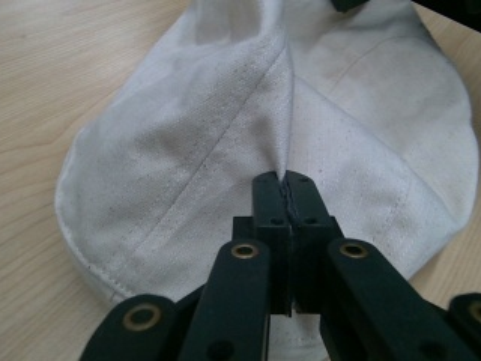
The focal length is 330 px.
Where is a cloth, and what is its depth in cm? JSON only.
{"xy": [278, 86], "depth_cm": 12.1}
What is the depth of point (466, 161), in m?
0.179
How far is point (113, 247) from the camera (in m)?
0.112
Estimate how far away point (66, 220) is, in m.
0.130
